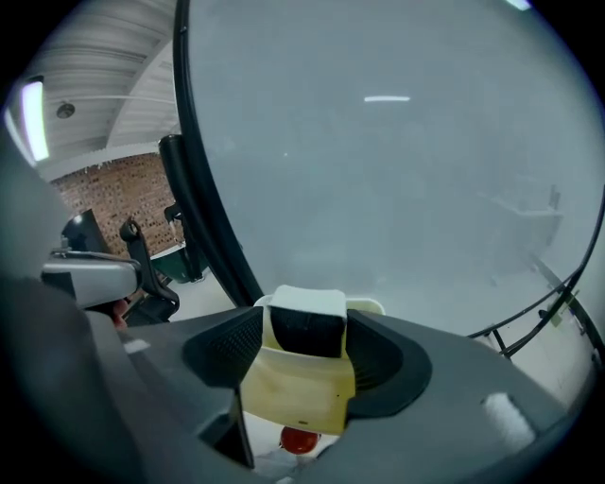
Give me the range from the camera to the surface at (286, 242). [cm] 10 cm
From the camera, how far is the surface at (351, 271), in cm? 10 cm
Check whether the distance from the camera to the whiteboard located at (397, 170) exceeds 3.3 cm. yes
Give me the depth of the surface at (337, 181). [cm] 7 cm
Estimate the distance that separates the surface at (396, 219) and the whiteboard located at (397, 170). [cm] 3 cm
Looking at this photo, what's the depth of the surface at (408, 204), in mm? 66 mm
